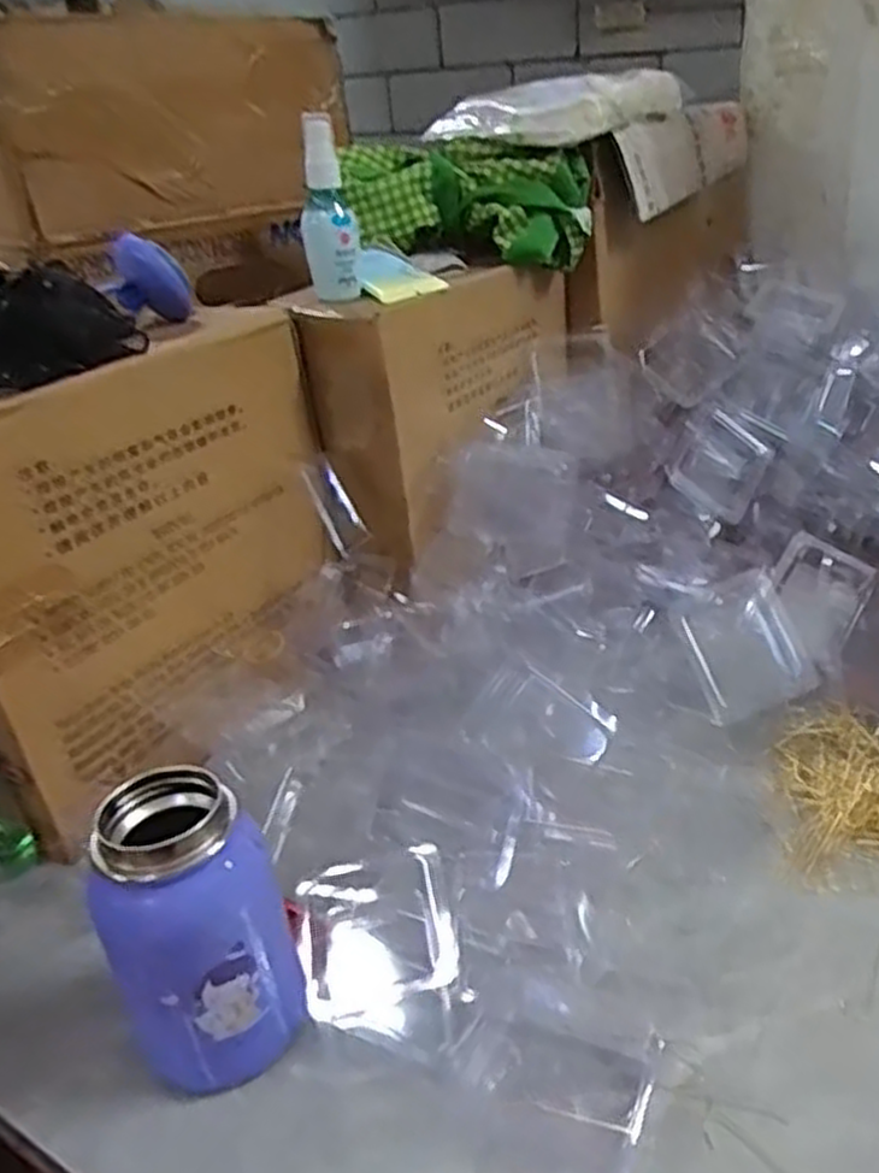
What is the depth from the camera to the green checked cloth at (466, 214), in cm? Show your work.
Opposite edges: (344, 191), (591, 212)
Real size parallel to the image plane ≈ 20.6 cm
Size in pixels = √((591 − 344)² + (212 − 191)²) = 248 px
Focal length ≈ 910 px
Depth = focal length × real size ÷ size in pixels = 910 × 20.6 ÷ 248 = 75.6 cm
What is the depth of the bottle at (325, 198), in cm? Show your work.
Opposite edges: (318, 112), (337, 303)
Real size parallel to the image plane ≈ 13.3 cm
Size in pixels = √((337 − 318)² + (303 − 112)²) = 192 px
Depth = focal length × real size ÷ size in pixels = 910 × 13.3 ÷ 192 = 63.0 cm
